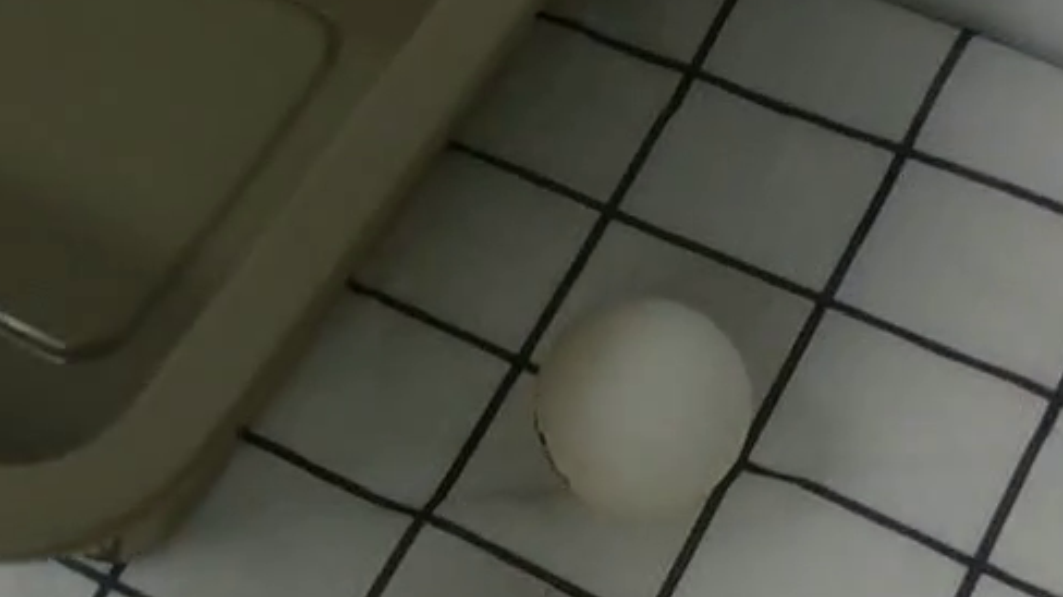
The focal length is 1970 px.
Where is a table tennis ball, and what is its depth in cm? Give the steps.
Pixel: (643, 397)
Opposite edges: (610, 307), (678, 512)
Size in pixels = √((678 - 610)² + (512 - 307)²) = 216 px
Actual size ≈ 4.1 cm
Distance = focal length · actual size / size in pixels = 1970 · 4.1 / 216 = 37.4 cm
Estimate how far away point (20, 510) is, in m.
0.297
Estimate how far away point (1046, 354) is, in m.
0.398
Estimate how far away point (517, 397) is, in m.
0.403
